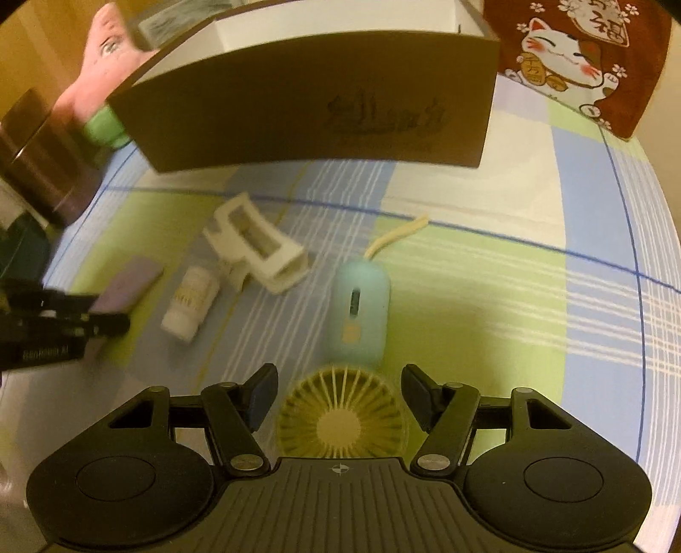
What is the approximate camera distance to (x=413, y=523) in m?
0.04

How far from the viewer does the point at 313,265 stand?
0.22m

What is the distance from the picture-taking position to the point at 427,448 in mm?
63

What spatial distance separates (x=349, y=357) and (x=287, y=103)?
0.19 meters

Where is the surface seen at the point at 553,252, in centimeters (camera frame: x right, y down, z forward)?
(15.7, -3.1, 19.3)

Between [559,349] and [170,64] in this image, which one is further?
[170,64]

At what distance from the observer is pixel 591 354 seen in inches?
6.17

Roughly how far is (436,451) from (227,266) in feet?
0.62

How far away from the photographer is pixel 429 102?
18.9cm

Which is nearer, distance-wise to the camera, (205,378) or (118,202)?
(205,378)

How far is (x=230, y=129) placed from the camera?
0.24 meters

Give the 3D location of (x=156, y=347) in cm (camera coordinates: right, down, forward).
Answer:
(-13.7, 4.0, 20.8)

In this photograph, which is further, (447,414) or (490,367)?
(490,367)

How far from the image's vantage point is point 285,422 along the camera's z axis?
13.1cm

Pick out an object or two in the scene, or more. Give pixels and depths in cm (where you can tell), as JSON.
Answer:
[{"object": "small fan", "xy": [341, 421], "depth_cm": 13.0}, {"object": "red cat cloth", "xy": [570, 55]}]

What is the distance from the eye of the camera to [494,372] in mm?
167

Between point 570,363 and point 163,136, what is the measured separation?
387mm

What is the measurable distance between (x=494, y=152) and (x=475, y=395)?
0.24 m
